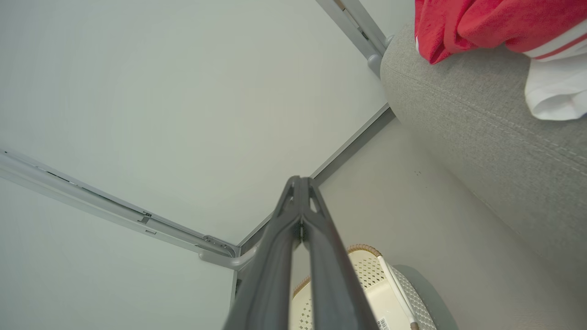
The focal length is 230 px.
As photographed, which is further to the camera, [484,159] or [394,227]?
[394,227]

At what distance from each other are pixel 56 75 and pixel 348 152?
97.5 cm

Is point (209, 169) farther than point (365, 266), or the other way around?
point (209, 169)

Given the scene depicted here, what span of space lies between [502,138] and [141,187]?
39.61 inches

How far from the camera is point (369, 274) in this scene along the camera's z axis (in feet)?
1.659

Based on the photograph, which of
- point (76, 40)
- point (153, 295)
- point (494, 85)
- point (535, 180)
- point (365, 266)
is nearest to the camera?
point (535, 180)

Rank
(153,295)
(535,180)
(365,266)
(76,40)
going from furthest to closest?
(153,295)
(76,40)
(365,266)
(535,180)

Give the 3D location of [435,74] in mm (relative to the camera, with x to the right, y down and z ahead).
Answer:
(184, -116, 284)

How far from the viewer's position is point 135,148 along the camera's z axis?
2.469ft

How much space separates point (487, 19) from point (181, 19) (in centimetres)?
66.3

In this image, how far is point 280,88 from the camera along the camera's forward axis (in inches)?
27.61

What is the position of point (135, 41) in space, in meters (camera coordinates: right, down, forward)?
(-0.427, -0.334, 0.586)

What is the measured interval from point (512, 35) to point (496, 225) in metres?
0.410

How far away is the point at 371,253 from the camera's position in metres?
0.433

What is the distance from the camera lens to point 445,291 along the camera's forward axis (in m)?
0.429

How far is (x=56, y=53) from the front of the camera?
0.573 m

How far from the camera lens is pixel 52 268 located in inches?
22.32

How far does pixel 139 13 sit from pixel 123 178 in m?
0.559

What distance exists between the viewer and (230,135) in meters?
0.767

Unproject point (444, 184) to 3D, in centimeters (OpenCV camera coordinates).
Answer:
(36.8, 5.0, 54.1)

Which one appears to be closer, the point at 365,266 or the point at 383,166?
the point at 365,266

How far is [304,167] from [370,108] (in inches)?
12.54

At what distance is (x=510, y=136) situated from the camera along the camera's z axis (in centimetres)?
19.4
